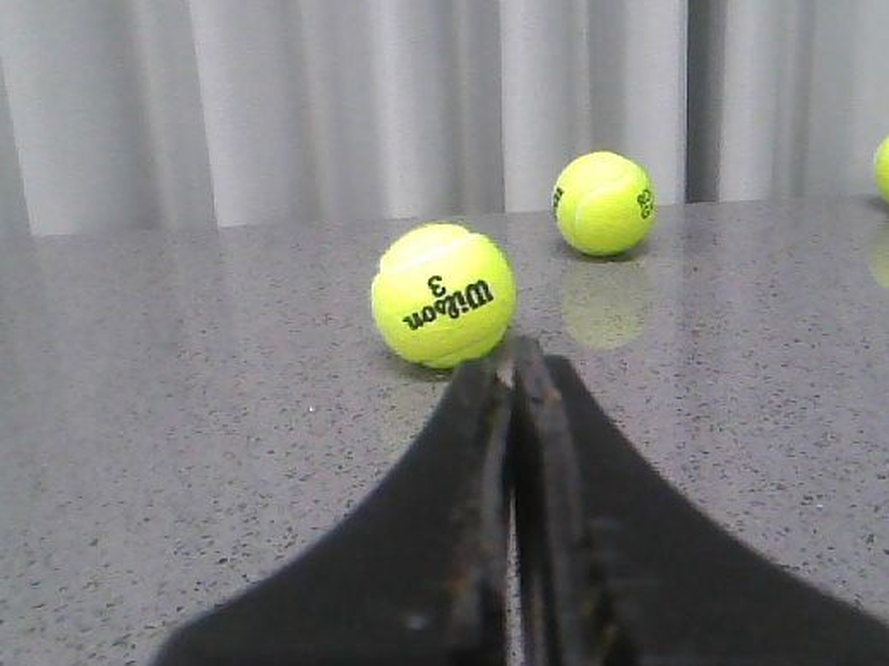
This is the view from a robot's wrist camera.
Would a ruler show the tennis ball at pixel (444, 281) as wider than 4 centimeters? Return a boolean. true
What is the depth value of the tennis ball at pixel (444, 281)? ~37.5 centimeters
